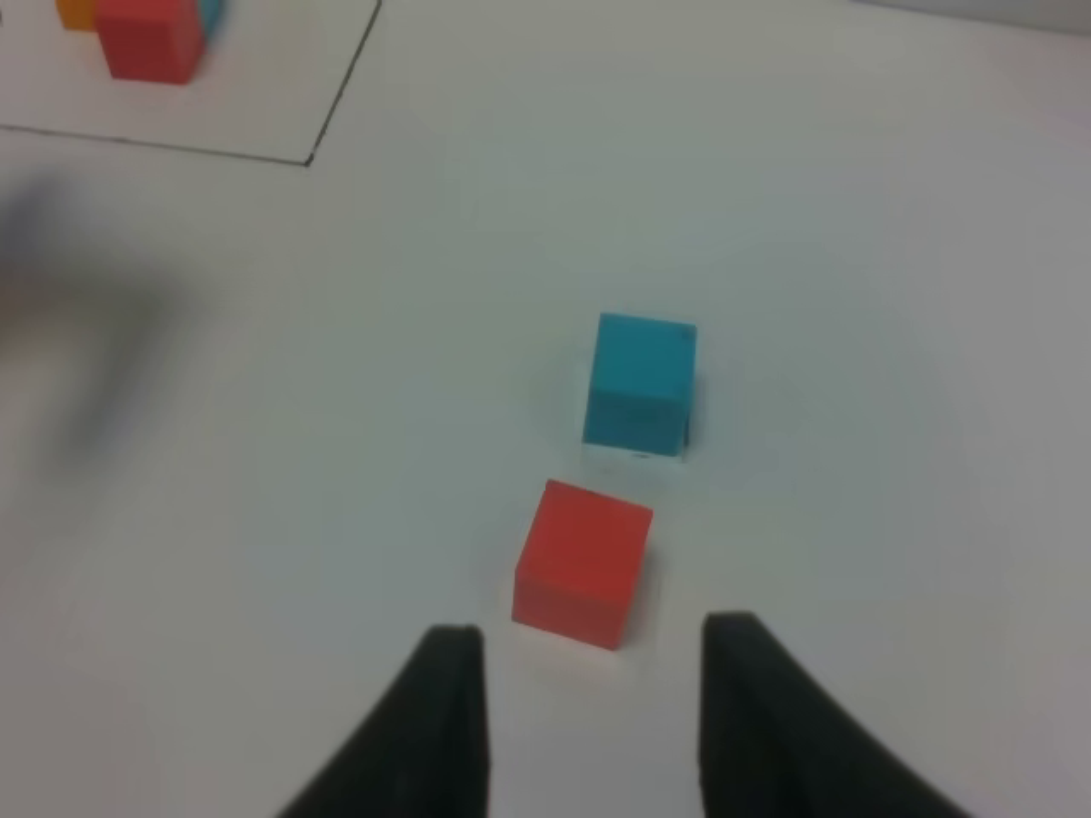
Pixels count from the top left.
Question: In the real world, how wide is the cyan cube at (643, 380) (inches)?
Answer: 1.6 in

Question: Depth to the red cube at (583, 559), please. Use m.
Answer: 0.363 m

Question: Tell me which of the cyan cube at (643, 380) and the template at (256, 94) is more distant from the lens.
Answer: The template

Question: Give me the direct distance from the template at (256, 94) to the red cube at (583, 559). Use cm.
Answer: 34.2 cm

